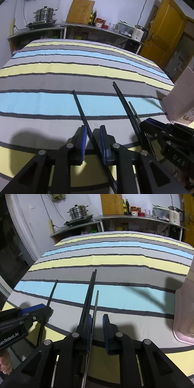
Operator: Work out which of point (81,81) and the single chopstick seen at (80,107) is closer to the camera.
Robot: single chopstick seen at (80,107)
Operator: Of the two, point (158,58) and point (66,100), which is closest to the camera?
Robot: point (66,100)
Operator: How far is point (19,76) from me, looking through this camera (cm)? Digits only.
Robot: 15.2
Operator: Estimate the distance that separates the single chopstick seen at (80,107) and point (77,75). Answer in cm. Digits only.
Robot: 8.5
